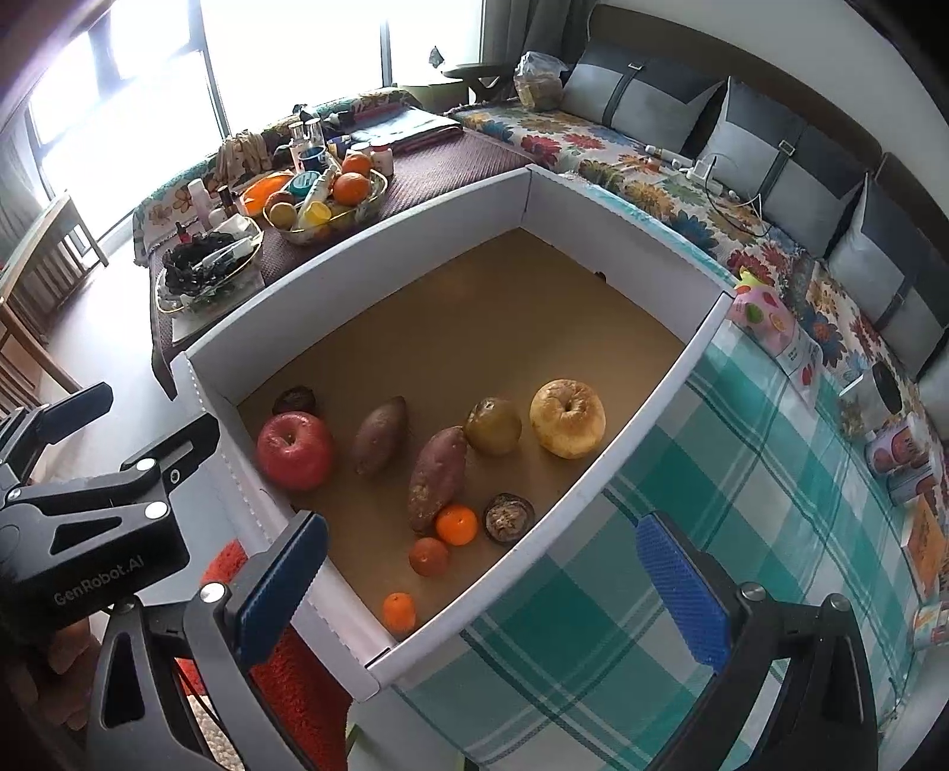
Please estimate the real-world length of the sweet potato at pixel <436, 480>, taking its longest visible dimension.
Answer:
0.088 m.
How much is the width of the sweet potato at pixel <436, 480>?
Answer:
0.040 m.
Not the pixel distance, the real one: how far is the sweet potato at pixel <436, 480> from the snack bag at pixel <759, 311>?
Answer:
0.476 m.
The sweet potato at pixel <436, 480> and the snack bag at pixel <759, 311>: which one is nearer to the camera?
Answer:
The sweet potato.
